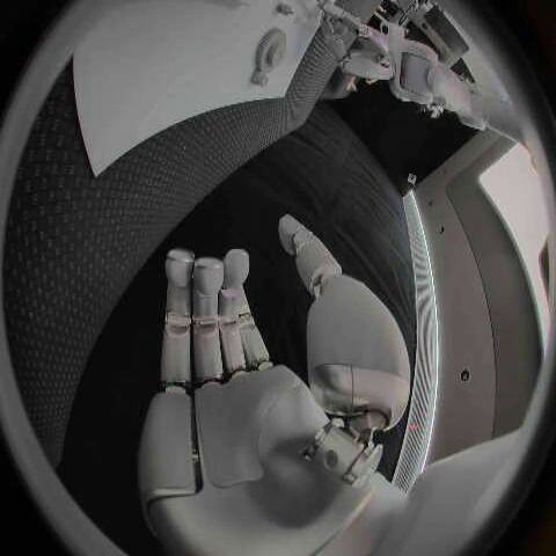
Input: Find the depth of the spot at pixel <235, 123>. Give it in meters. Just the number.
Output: 0.215
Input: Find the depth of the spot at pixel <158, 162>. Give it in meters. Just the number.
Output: 0.133
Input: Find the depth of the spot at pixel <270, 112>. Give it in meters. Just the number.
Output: 0.282
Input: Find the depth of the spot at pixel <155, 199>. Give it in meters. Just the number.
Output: 0.164
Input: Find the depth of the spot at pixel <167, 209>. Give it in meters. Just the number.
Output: 0.199
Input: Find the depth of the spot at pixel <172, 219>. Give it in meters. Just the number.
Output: 0.226
